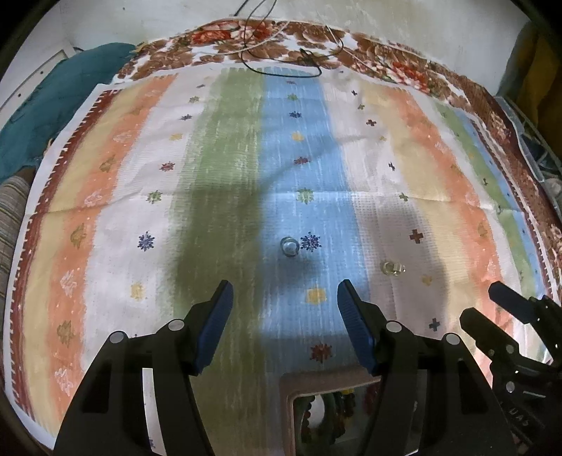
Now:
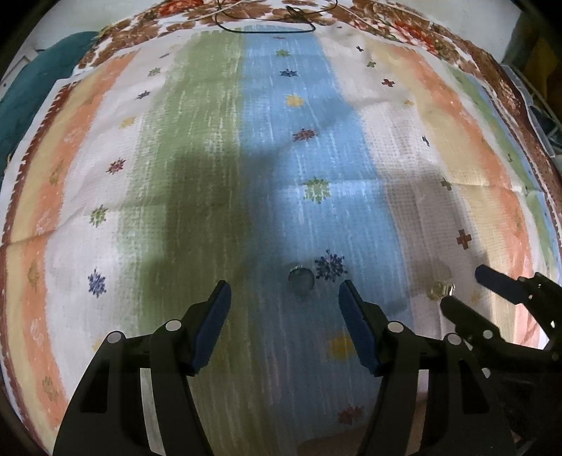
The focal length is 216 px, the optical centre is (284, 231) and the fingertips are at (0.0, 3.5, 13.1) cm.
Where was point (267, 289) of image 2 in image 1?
[268, 252]
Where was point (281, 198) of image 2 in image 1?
[282, 198]
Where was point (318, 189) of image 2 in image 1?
[306, 195]
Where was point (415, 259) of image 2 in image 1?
[371, 245]
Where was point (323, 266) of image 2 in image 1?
[306, 241]
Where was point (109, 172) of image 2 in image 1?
[161, 170]
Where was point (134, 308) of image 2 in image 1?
[176, 257]
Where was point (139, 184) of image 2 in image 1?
[187, 181]
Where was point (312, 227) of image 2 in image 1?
[301, 218]
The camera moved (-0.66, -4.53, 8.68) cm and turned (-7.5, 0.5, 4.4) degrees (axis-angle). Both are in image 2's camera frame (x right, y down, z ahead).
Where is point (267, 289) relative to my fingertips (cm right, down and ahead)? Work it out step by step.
In image 1: (268, 252)
Lens distortion: small
With the camera's turn undone = (268, 252) rotated by (7.5, -0.5, -4.4) degrees = (267, 225)
Shift in y = 225 - 289 = -64 px
Pixels from centre = 225 - 231 = -6 px
Depth = (focal length · move down - pixels from centre · move ahead) / shift = (216 · (-4.53) - (-6) · 8.68) / (-64) = (-978.48 - (-52.08)) / (-64) = -926.4 / (-64) = 14.5 cm
Right of the camera = (x - centre x) · depth / focal length = (267 - 284) · 14.5 / 216 = -1.1 cm
Down from the camera = (y - centre y) · depth / focal length = (289 - 231) · 14.5 / 216 = 3.9 cm
From the fingertips = (right, down, depth) - fingertips = (-1.1, 3.9, 14.5) - (0.0, 3.5, 13.1) = (-1.1, 0.4, 1.4) cm
Would the fingertips close on that exact spot? maybe
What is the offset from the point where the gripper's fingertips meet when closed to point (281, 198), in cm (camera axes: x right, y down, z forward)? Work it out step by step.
In image 1: (282, 198)
Lens distortion: small
With the camera's turn undone = (282, 198) rotated by (7.5, -0.5, -4.4) degrees = (276, 169)
Shift in y = 169 - 198 = -29 px
Pixels from centre = 169 - 231 = -62 px
Depth = (focal length · move down - pixels from centre · move ahead) / shift = (216 · (-4.53) - (-62) · 8.68) / (-29) = (-978.48 - (-538.16)) / (-29) = -440.32 / (-29) = 15.2 cm
Right of the camera = (x - centre x) · depth / focal length = (281 - 284) · 15.2 / 216 = -0.2 cm
Down from the camera = (y - centre y) · depth / focal length = (198 - 231) · 15.2 / 216 = -2.3 cm
From the fingertips = (right, down, depth) - fingertips = (-0.2, -2.3, 15.2) - (0.0, 3.5, 13.1) = (-0.2, -5.8, 2.1) cm
Would the fingertips close on that exact spot? no
